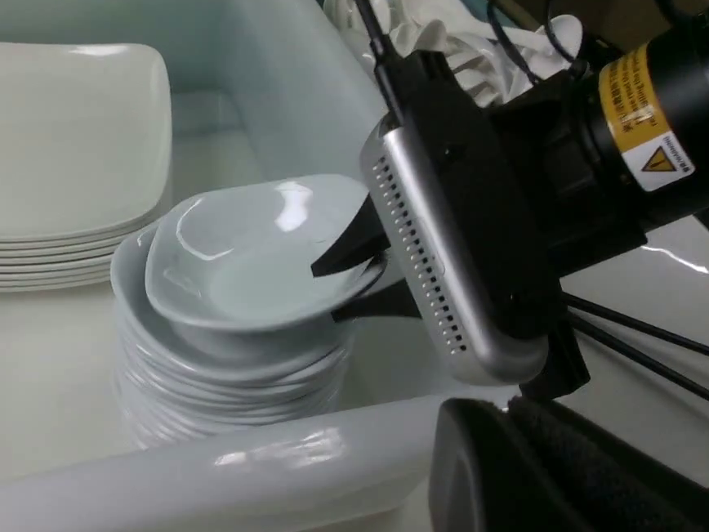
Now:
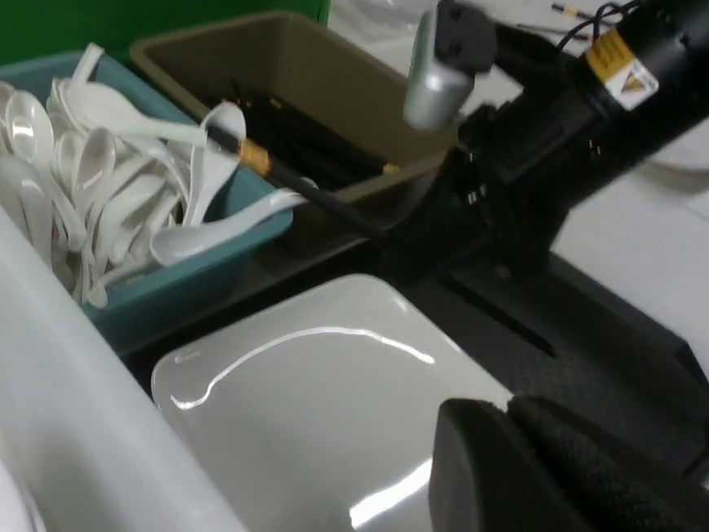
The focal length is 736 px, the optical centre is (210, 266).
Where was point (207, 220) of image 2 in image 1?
hidden
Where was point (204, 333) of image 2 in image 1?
hidden
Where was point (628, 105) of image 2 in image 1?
moved
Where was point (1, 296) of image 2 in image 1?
[338, 129]
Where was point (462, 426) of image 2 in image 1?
on the gripper
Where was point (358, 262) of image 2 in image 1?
hidden
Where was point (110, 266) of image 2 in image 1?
hidden
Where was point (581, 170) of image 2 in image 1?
moved
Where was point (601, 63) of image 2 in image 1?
moved
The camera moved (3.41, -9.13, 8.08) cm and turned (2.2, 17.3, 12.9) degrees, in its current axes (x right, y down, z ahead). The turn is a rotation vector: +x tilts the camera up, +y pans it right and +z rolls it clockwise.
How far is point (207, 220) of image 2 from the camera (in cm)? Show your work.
In image 1: hidden, so can't triangulate
Depth by eye: about 59.6 cm
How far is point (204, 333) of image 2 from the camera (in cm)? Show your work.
In image 1: hidden, so can't triangulate
Depth by eye: about 57.1 cm
